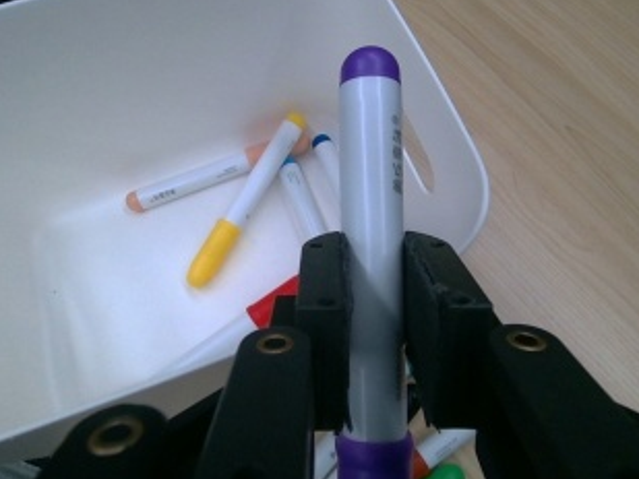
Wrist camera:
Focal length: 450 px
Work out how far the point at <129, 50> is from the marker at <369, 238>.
Somewhere around 21.4 centimetres.

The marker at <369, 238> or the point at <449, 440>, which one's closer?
The marker at <369, 238> is closer to the camera.

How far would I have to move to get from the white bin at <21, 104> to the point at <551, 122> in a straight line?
Approximately 34.9 centimetres.

